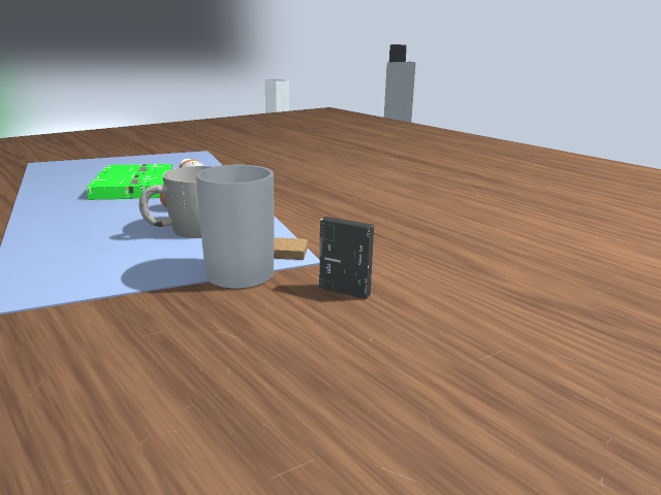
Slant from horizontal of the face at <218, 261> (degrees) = 88
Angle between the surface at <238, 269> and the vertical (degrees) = 2
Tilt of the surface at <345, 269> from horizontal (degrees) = 90
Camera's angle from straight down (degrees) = 68
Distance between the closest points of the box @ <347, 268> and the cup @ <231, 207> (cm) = 5.1
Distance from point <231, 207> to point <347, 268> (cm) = 12.2
